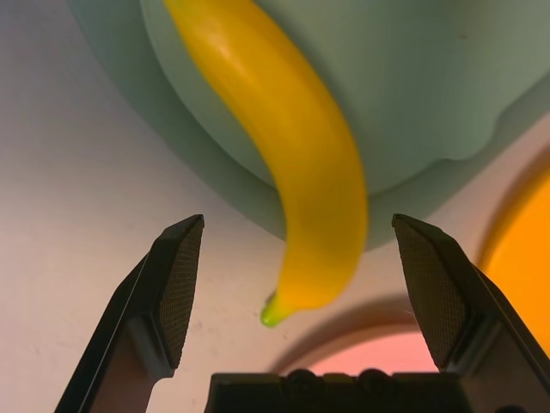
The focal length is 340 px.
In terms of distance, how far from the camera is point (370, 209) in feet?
0.594

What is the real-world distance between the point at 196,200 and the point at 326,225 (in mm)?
64

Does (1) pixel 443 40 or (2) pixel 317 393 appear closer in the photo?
(2) pixel 317 393

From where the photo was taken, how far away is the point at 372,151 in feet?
0.552

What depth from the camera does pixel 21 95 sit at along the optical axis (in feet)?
0.451

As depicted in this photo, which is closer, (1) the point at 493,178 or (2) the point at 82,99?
(2) the point at 82,99

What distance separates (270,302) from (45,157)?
0.439ft

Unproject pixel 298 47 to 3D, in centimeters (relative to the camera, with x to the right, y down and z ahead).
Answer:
(1.2, -6.9, 14.7)

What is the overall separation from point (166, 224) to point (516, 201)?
0.651 feet

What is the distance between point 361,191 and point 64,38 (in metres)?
0.141

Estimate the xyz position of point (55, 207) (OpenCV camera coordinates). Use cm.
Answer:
(-10.0, 0.1, 15.6)

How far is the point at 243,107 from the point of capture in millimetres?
138

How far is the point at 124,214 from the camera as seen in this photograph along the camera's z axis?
16.2cm

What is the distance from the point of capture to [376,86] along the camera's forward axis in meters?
0.158

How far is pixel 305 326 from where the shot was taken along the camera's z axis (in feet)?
0.672

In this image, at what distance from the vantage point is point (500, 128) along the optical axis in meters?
0.176

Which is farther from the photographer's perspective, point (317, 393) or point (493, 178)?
point (493, 178)
